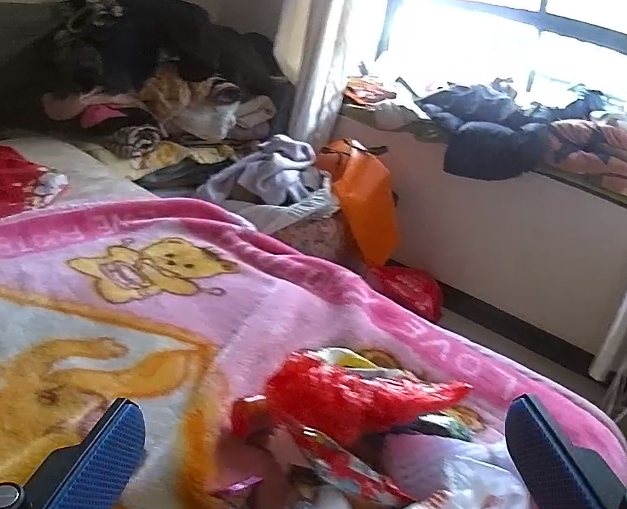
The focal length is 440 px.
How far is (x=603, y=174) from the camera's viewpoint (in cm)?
127.8

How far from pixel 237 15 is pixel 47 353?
8.200 ft

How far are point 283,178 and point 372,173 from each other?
1.071 ft

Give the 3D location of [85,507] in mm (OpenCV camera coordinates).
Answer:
(-48, 52, 73)

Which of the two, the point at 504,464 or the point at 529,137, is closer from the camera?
the point at 504,464

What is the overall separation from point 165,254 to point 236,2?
228.2 cm

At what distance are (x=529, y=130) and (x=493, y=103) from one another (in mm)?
236

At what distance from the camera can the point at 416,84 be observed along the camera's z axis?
6.755ft

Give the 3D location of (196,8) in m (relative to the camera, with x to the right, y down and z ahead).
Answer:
(-0.470, -0.999, 1.555)

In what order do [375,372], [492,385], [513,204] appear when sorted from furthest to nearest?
[513,204] → [492,385] → [375,372]

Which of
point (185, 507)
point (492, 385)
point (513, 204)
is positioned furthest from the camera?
point (513, 204)

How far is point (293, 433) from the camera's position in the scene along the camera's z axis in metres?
0.24

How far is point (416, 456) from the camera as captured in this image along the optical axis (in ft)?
0.93

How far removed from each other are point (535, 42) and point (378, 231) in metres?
1.42

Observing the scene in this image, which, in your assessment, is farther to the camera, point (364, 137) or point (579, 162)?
point (364, 137)

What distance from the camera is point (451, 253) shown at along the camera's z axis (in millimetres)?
1725

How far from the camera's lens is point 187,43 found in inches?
59.39

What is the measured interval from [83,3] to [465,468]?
226.9cm

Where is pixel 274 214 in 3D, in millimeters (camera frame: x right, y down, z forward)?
(-132, -135, 1495)

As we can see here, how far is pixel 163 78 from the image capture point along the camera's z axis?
1525mm

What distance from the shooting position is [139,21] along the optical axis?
1463 millimetres

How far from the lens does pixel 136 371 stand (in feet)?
1.17

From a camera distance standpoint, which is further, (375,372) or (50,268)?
(50,268)
